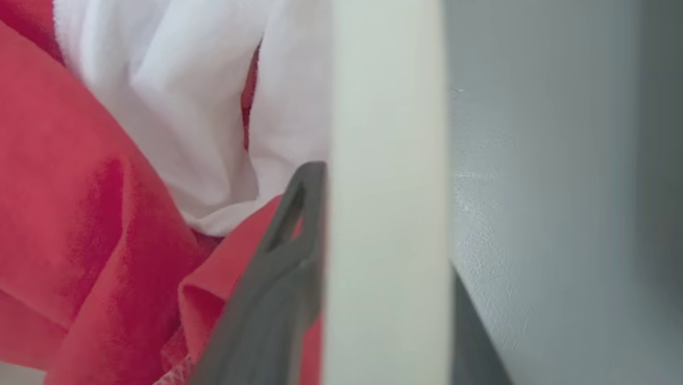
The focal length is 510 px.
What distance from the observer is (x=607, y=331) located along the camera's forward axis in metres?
0.255

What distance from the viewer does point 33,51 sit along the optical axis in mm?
125

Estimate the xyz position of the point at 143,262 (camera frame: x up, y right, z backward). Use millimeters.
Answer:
(-16, -46, -122)

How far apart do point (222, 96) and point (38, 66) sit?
0.043 m

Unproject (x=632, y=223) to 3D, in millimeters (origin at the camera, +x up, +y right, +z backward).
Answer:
(-16, 146, -247)

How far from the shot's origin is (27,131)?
121mm

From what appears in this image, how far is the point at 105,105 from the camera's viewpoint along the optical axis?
0.429 feet

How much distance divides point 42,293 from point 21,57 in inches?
2.25

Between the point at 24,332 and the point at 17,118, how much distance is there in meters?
0.066

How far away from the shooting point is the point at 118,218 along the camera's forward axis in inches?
4.85

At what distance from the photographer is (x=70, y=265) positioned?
126 mm

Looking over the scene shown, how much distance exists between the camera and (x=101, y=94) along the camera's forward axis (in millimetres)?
130

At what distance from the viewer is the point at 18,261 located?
0.127m

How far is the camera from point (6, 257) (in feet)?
0.416

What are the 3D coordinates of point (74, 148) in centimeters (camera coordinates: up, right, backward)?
(1.0, -6.1, -12.0)

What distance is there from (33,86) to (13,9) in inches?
1.11
